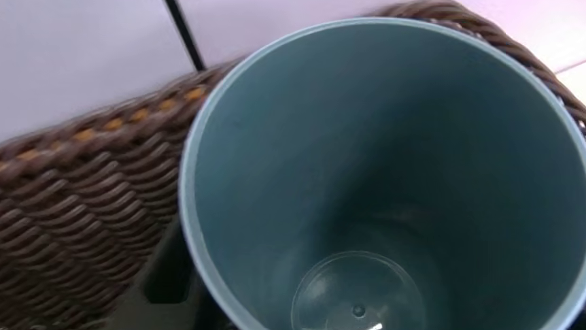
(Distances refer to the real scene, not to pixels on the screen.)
How long would a straight line from pixel (365, 190) to pixel (56, 127) be?
Answer: 11.2 cm
Measured from the camera, is pixel (56, 127) farther than pixel (338, 163)?
Answer: yes
Let me know the depth of pixel (107, 136).
Answer: 16.0 cm
What is the depth value of pixel (293, 265)?
Answer: 14.6 cm
Say which is nearer to the lens: pixel (238, 173) or pixel (128, 20).
Answer: pixel (238, 173)
